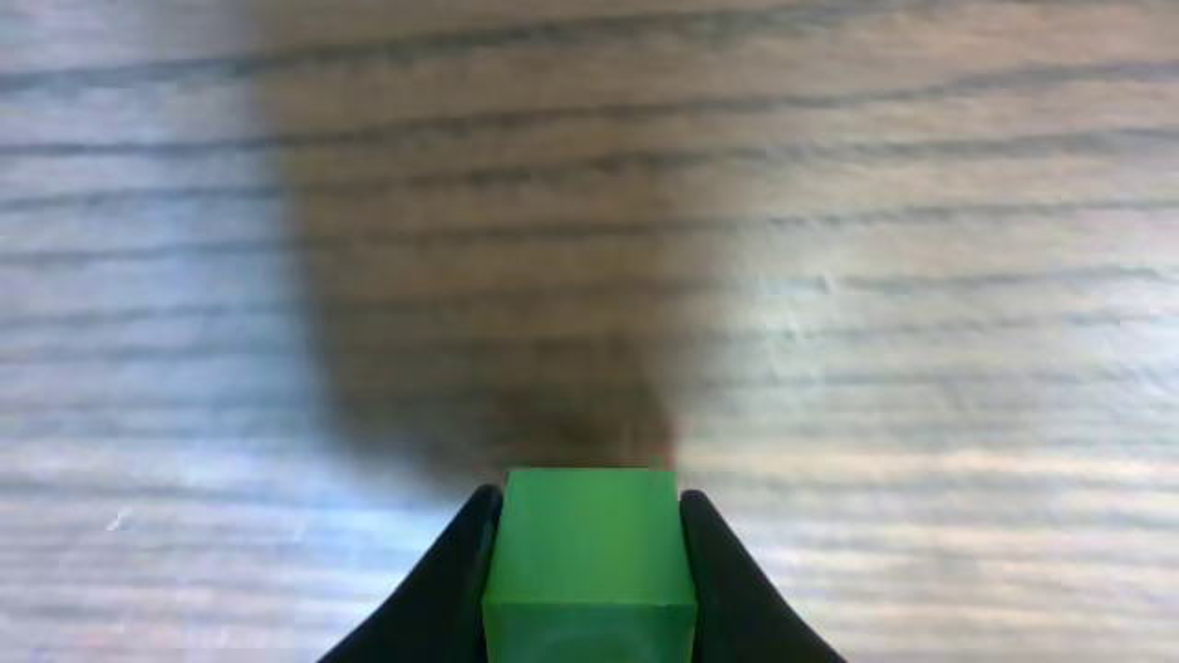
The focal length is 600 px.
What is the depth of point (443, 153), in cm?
8.1
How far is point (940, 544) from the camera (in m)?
0.113
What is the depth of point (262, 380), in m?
0.094
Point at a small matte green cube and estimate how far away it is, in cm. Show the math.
Pixel: (592, 592)
Edge pixels: (492, 566), (688, 566)
Apparent size = 688 - 492 = 196 px
Physical size ≈ 2.4 cm
Distance from the camera = focal length · physical size / apparent size = 600 · 2.4 / 196 = 7.3 cm
